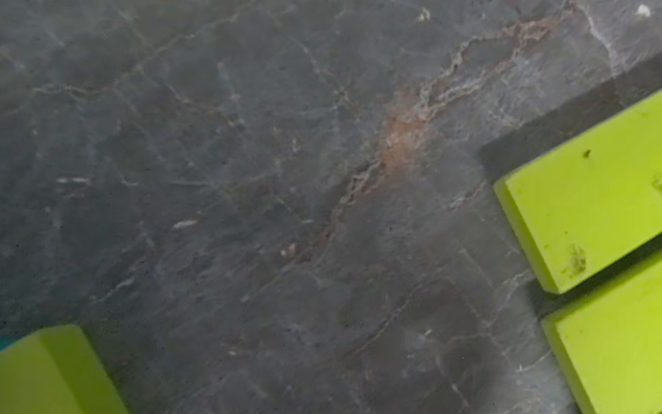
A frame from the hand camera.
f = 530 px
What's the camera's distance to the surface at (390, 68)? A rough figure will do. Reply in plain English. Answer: The surface at (390, 68) is at a depth of 14 cm.
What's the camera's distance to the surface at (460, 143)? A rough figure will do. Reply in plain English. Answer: The surface at (460, 143) is at a depth of 13 cm.
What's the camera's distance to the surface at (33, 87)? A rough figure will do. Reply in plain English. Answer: The surface at (33, 87) is at a depth of 14 cm.
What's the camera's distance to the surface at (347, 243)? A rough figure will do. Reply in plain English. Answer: The surface at (347, 243) is at a depth of 13 cm.
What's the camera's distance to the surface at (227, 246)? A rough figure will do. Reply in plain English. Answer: The surface at (227, 246) is at a depth of 14 cm.
